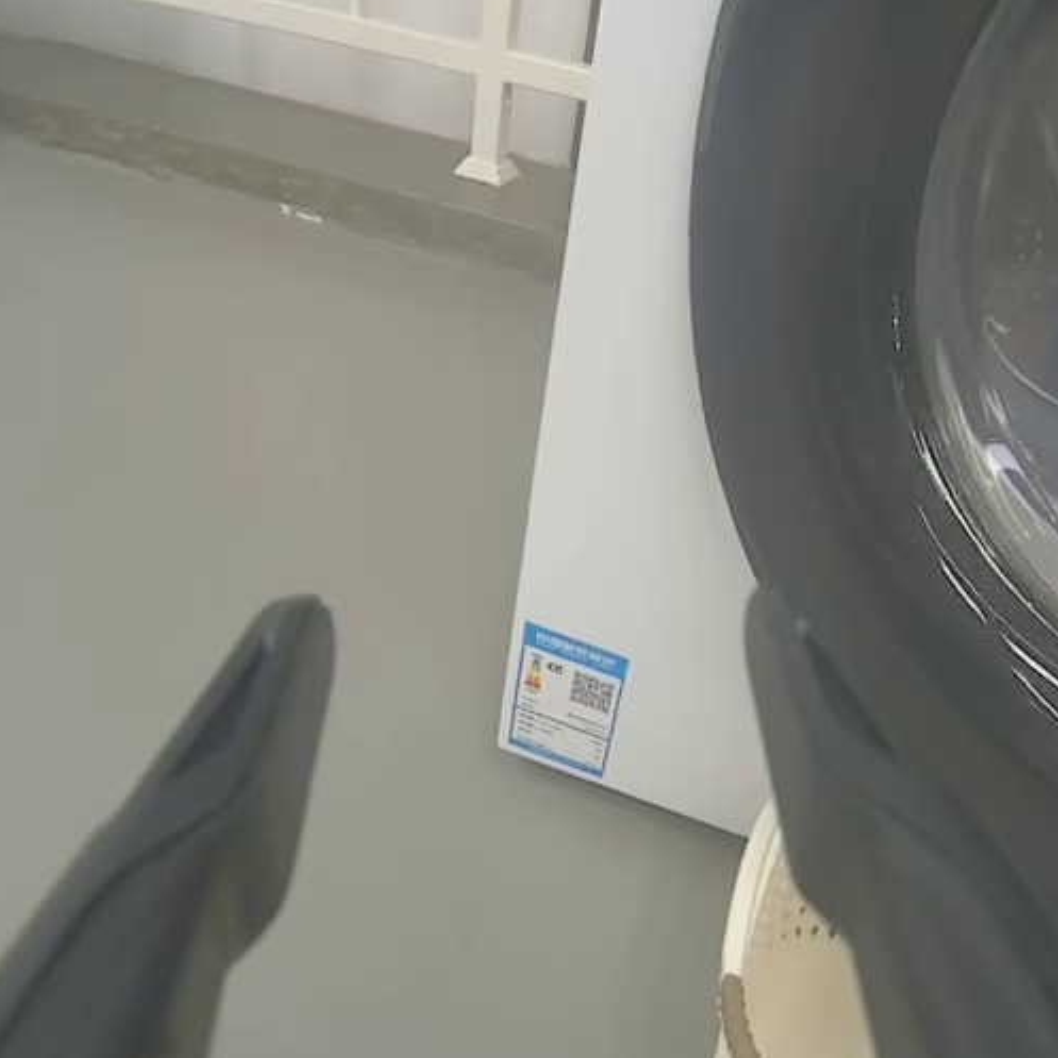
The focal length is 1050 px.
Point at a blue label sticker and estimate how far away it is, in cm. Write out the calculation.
Position in the image: (573, 678)
Edge pixels: (514, 688), (615, 712)
Apparent size = √((615 − 514)² + (712 − 688)²) = 104 px
Real size ≈ 6.3 cm
Distance = focal length × real size ÷ apparent size = 1050 × 6.3 ÷ 104 = 63.6 cm
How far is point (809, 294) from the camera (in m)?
0.431
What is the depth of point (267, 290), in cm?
115.9
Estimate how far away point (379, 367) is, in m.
1.057
